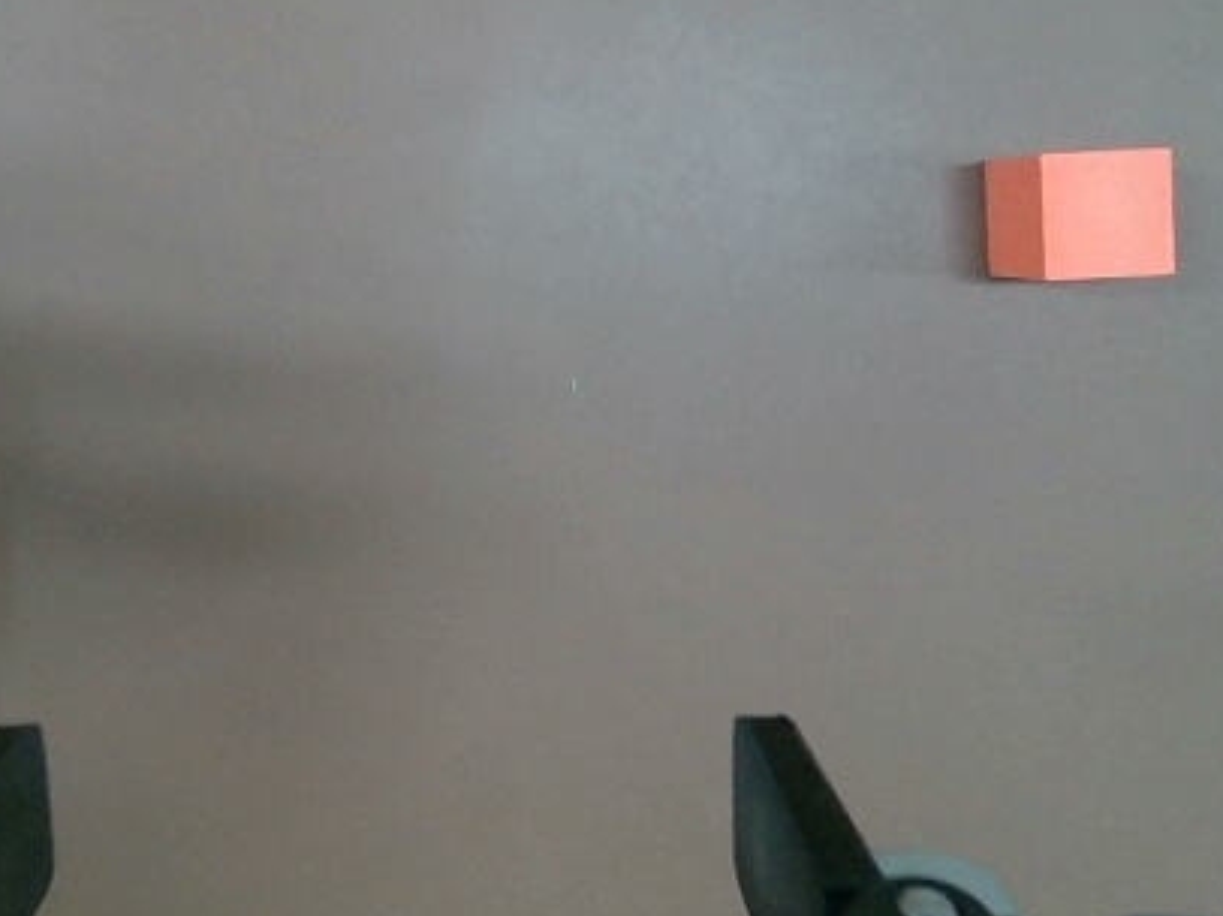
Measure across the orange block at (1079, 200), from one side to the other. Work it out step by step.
True size ≈ 5.8 cm
Edge pixels: (1078, 150), (1082, 277)
Apparent size = √((1082 − 1078)² + (277 − 150)²) = 127 px
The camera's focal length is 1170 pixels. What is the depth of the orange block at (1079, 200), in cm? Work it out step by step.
Depth = focal length × true size / apparent size = 1170 × 5.8 / 127 = 53.4 cm
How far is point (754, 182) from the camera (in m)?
0.591
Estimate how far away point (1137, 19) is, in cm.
58.5
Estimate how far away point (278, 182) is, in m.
0.591
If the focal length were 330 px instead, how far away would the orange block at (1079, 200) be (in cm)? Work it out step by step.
Depth = focal length × true size / apparent size = 330 × 5.8 / 127 = 15.1 cm
